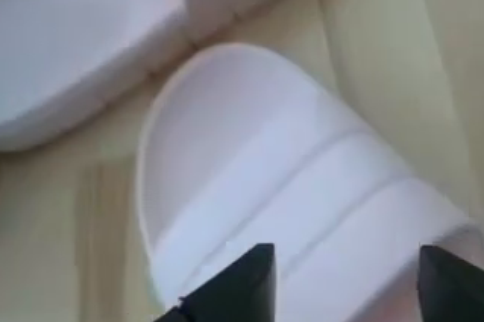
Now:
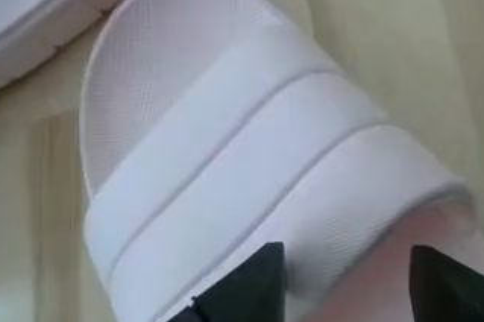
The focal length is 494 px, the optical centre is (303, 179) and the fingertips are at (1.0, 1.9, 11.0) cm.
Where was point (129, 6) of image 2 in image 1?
[188, 74]
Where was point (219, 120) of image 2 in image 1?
[273, 172]
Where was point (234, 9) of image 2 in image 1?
[282, 81]
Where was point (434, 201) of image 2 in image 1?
[451, 239]
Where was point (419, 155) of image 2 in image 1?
[440, 202]
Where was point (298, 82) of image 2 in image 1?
[341, 142]
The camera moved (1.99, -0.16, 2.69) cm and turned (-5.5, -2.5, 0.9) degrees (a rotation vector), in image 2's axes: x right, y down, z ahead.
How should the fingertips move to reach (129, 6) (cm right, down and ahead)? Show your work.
In image 1: (188, 74)
Lens distortion: small
Without the rotation = (188, 74) rotated by (5.5, 2.5, -0.9) degrees = (206, 26)
Parallax in x = 206 - 129 = 77 px
Pixels from centre = 206 - 303 = -97 px
Depth = (focal length · move right - pixels from centre · move ahead) / parallax = (494 · 1.99 - (-97) · 2.69) / 77 = (983.06 - (-260.93)) / 77 = 1243.99 / 77 = 16.2 cm
Right of the camera = (x - centre x) · depth / focal length = (129 - 303) · 16.2 / 494 = -5.7 cm
Down from the camera = (y - centre y) · depth / focal length = (6 - 179) · 16.2 / 494 = -5.7 cm
From the fingertips = (right, down, depth) - fingertips = (-5.7, -5.7, 16.2) - (1.0, 1.9, 11.0) = (-6.7, -7.6, 5.2) cm
Would the fingertips close on that exact spot? no
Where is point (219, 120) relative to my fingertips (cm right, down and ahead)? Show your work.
In image 1: (273, 172)
Lens distortion: small
Without the rotation = (273, 172) rotated by (5.5, 2.5, -0.9) degrees = (294, 125)
Parallax in x = 294 - 219 = 75 px
Pixels from centre = 294 - 303 = -9 px
Depth = (focal length · move right - pixels from centre · move ahead) / parallax = (494 · 1.99 - (-9) · 2.69) / 75 = (983.06 - (-24.21)) / 75 = 1007.27 / 75 = 13.4 cm
Right of the camera = (x - centre x) · depth / focal length = (219 - 303) · 13.4 / 494 = -2.3 cm
Down from the camera = (y - centre y) · depth / focal length = (120 - 179) · 13.4 / 494 = -1.6 cm
From the fingertips = (right, down, depth) - fingertips = (-2.3, -1.6, 13.4) - (1.0, 1.9, 11.0) = (-3.3, -3.5, 2.4) cm
Would the fingertips close on that exact spot? no
